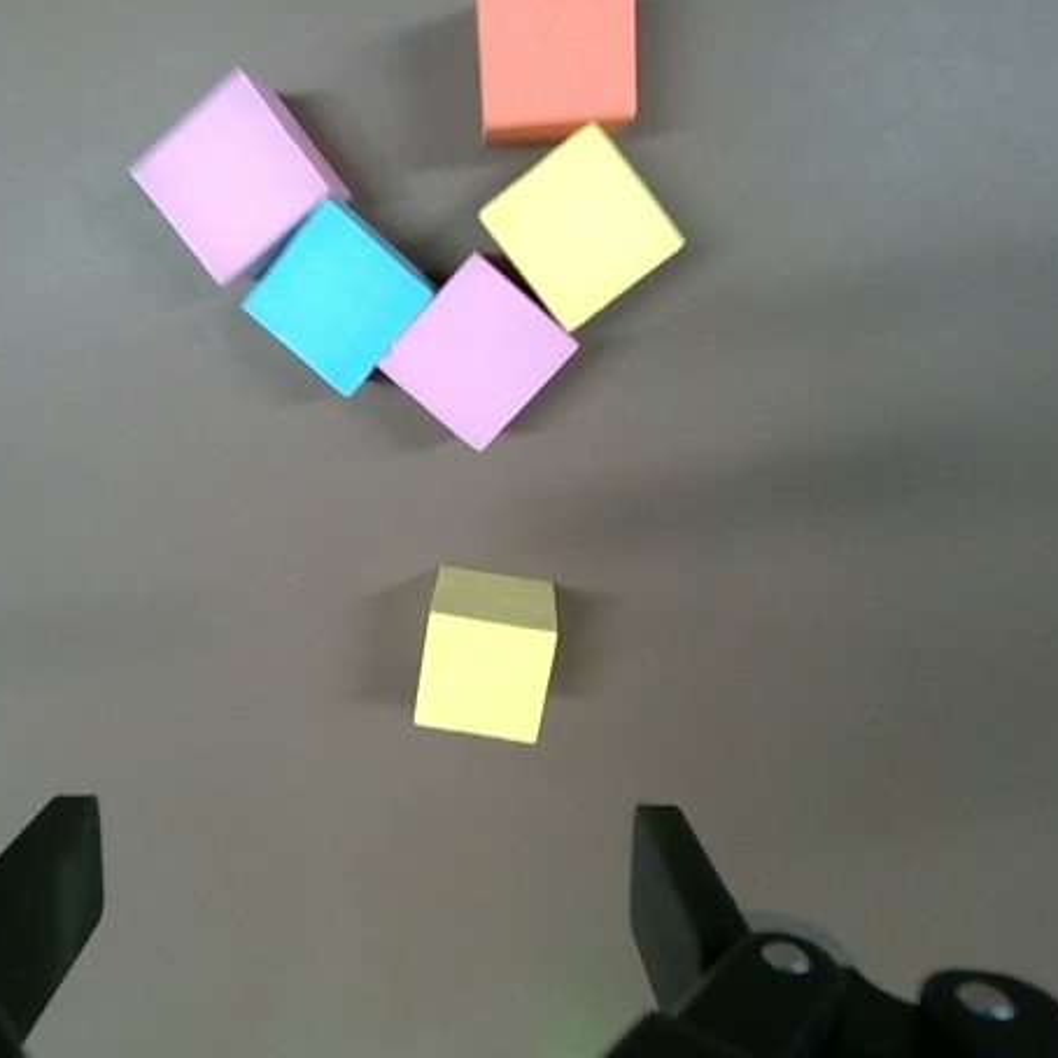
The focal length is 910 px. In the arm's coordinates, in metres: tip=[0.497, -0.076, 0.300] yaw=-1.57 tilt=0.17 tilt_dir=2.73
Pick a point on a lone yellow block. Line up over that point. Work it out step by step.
Lone yellow block: pixel (490, 656)
Going straight down, the gripper lands at: (446, 480)
Error right in the image ≈ 0.023 m
Error up in the image ≈ -0.071 m
Image right, in the arm's axes = (cos(yaw), sin(yaw)) = (cos(-1.57), sin(-1.57)) = (0.001, -1.000)
Image up, in the arm's axes = (-sin(yaw), cos(yaw)) = (1.000, 0.001)
Move = error right · image right + error up · image up = 0.023 · (0.001, -1.000) + (-0.071) · (1.000, 0.001) = (-0.071, -0.023) m
New position = tip + move = (0.497, -0.076) + (-0.071, -0.023) = (0.426, -0.099) m
Distance to move = √((-0.071)² + (-0.023)²) = 0.075 m
Already lined up (within 0.02 m)? 0.075 ≥ 0.02, so no
